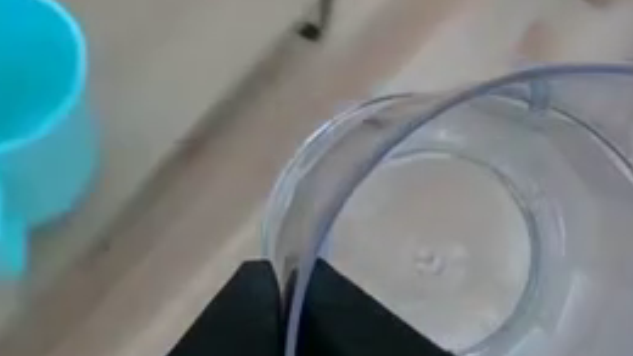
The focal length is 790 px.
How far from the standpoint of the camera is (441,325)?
0.591ft

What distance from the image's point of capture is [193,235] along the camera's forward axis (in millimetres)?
432

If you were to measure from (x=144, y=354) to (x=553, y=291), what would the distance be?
0.263 m

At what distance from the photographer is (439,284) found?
0.591 ft

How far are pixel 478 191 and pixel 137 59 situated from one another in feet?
0.942

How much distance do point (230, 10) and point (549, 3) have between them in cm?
22.8

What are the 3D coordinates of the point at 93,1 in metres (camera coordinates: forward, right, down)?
(0.442, -0.129, -0.102)

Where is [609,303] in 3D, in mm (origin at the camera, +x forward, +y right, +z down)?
(186, 64, 28)

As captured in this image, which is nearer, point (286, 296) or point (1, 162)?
point (286, 296)

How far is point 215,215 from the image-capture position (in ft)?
1.444

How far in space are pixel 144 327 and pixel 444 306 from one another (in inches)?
10.12

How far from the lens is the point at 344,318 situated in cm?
8.6

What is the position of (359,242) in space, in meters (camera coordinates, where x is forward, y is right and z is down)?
(0.178, 0.009, 0.014)

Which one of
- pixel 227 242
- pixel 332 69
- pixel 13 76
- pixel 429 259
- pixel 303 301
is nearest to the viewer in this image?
pixel 303 301

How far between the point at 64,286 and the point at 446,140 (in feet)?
0.934

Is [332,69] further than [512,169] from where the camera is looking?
Yes

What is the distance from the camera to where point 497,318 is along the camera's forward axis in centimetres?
18.2

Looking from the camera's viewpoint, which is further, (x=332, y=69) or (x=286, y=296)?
(x=332, y=69)

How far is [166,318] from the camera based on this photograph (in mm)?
408

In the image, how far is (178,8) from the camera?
0.447m

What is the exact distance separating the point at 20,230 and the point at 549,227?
23.2cm

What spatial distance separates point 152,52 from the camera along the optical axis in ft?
1.411

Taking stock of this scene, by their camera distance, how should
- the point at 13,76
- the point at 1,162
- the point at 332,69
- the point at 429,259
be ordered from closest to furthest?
the point at 429,259 < the point at 1,162 < the point at 13,76 < the point at 332,69
